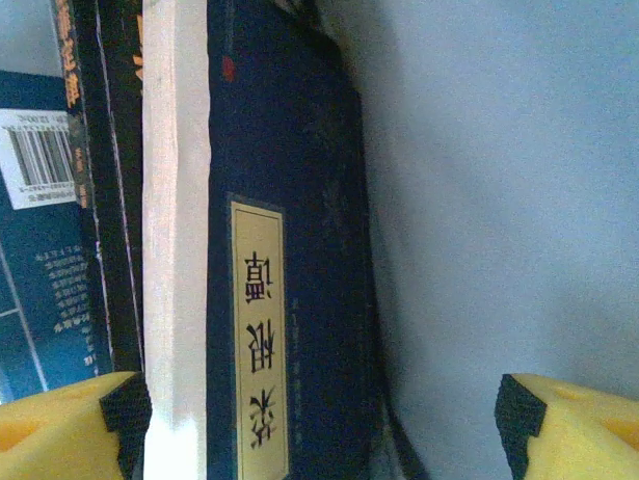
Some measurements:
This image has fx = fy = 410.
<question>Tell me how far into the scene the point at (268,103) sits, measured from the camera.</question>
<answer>13.7 centimetres</answer>
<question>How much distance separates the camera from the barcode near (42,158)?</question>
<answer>13.3 centimetres</answer>
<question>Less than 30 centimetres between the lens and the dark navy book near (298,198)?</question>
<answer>yes</answer>
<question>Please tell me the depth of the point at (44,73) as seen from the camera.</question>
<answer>13.5 centimetres</answer>
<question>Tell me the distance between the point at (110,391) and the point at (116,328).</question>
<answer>3.6 centimetres</answer>
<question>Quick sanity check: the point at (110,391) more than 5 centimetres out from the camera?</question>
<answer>yes</answer>
